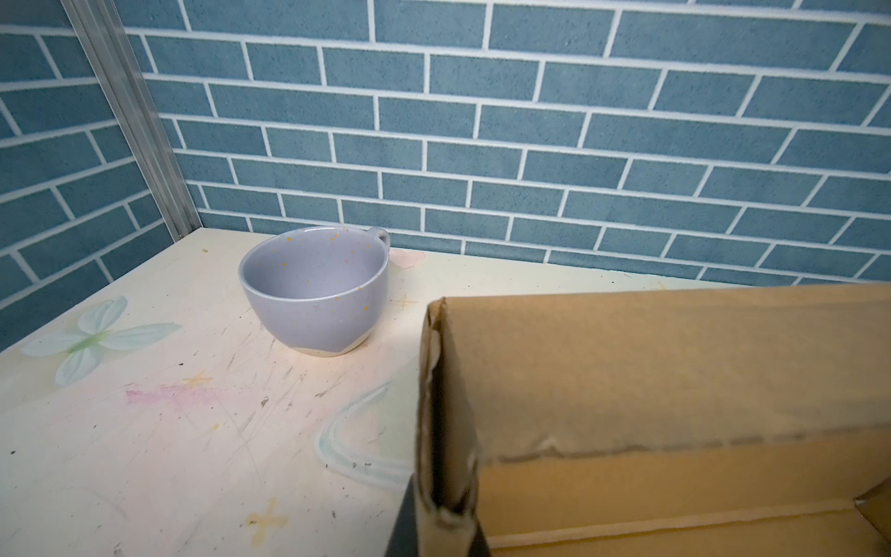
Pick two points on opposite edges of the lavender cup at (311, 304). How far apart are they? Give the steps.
Physical span ~ 12.2 cm
Opposite edges: (310, 354), (315, 226)
Apparent span = sqrt((315 - 310)**2 + (354 - 226)**2) = 128 px
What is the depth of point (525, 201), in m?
0.432
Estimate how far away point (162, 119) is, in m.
0.428
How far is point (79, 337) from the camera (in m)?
0.294
